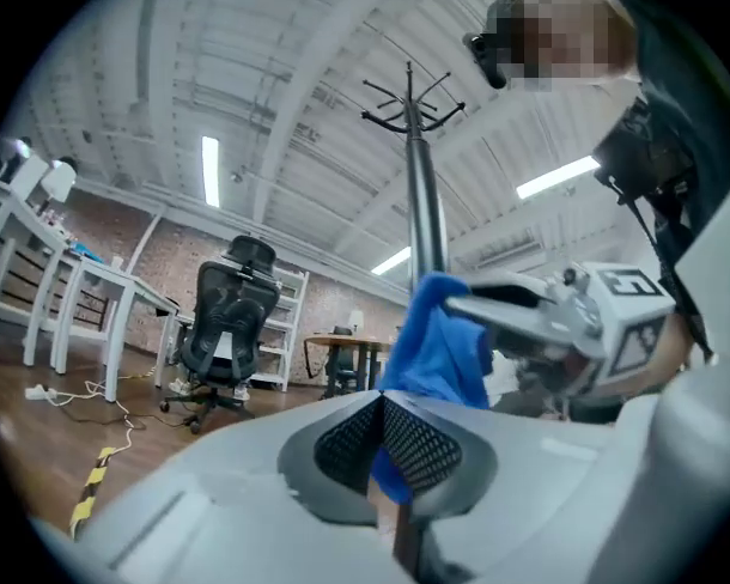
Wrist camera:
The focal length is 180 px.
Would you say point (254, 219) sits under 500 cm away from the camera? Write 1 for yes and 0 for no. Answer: 1
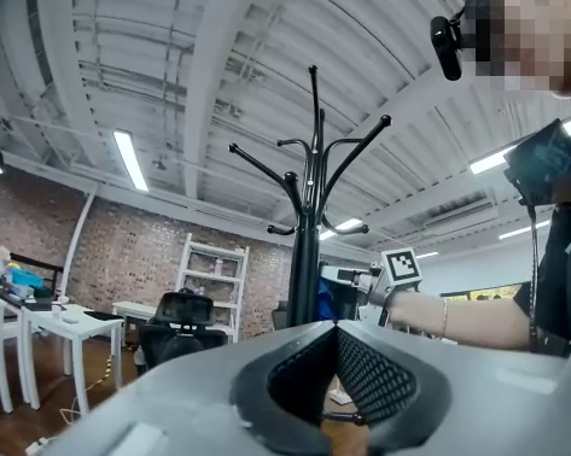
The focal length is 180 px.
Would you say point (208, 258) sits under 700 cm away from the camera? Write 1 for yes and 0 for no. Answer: 1
